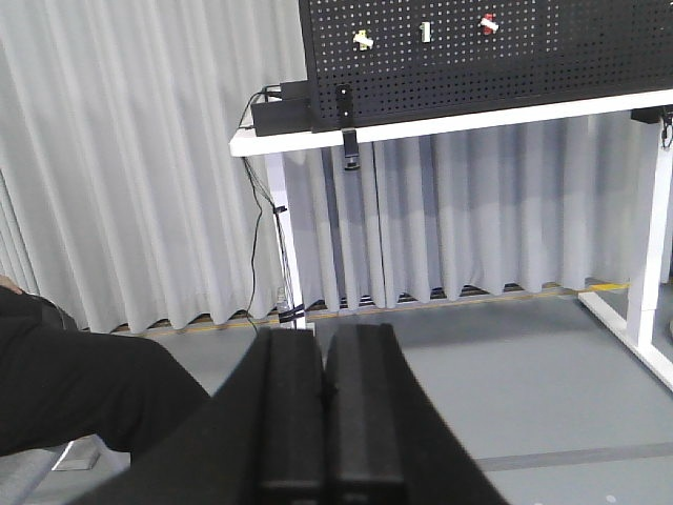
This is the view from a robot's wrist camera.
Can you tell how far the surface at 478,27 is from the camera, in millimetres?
About 1052 millimetres.
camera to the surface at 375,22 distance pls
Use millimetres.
About 1041 millimetres.
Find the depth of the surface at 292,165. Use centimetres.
About 187.3 centimetres.
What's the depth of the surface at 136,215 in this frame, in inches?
About 77.3 inches.
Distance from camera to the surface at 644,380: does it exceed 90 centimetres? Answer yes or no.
Yes.
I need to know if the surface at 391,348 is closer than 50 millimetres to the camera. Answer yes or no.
No.
